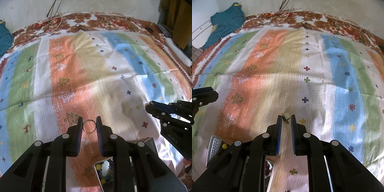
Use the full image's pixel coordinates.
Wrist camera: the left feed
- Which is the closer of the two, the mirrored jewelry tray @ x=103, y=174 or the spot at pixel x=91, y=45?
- The closer one is the mirrored jewelry tray @ x=103, y=174.
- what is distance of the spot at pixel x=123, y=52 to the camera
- Close to 394 mm.
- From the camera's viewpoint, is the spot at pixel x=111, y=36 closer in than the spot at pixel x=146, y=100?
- no
